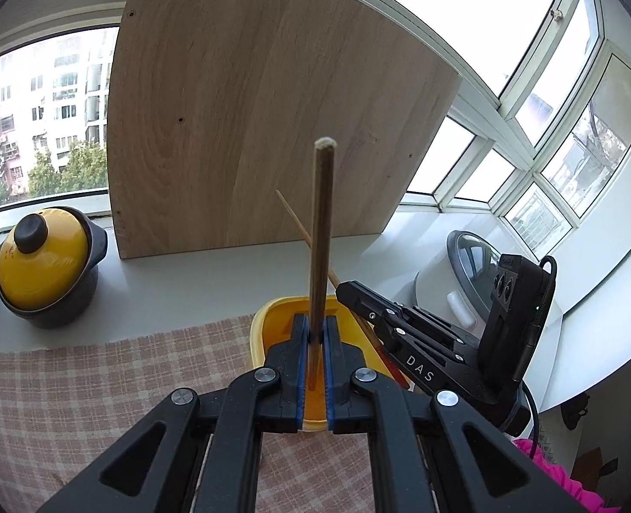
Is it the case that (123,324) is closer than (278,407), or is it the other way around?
(278,407)

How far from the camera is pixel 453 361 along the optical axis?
0.149 m

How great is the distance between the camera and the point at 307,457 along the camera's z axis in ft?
0.833

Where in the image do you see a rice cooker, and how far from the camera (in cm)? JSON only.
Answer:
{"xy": [462, 267], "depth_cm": 38.2}

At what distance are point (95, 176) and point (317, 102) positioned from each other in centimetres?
38.1

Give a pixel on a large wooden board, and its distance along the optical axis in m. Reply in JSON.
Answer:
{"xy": [260, 125], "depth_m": 0.297}

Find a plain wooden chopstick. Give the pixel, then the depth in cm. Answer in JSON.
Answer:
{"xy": [321, 224], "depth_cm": 7.7}

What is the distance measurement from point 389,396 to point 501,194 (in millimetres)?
1633

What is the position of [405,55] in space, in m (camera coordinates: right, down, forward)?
(0.137, -0.304, 0.299)

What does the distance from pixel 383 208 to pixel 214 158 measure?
1.235 ft

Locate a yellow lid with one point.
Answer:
(40,259)

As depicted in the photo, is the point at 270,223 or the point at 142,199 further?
the point at 270,223

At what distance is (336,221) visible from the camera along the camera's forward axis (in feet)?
1.682

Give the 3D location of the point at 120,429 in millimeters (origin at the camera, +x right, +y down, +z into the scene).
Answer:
(-215, 191, 185)

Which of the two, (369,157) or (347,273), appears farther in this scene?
(347,273)

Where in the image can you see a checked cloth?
(96, 392)

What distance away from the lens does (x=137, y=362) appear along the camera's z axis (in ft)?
0.805

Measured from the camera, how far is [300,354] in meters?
0.088

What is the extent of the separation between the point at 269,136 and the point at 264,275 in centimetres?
21.1

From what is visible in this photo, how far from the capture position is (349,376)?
0.079m

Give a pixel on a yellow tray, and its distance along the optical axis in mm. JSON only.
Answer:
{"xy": [258, 328], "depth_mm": 202}

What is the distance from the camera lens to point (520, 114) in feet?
2.199

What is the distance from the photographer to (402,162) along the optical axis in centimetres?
47.9
